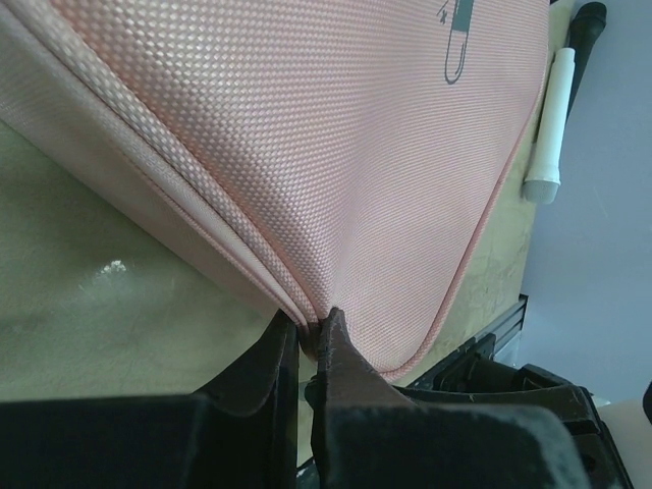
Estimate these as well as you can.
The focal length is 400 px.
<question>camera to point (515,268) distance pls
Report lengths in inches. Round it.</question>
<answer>27</answer>
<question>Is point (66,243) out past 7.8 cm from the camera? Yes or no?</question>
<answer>Yes</answer>
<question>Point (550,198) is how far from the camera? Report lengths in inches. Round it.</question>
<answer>23</answer>
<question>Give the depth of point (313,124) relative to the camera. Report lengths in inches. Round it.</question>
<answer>4</answer>
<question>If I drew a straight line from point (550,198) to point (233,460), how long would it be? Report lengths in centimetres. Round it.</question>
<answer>65</answer>
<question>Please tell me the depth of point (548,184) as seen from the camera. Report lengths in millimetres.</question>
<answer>580</answer>
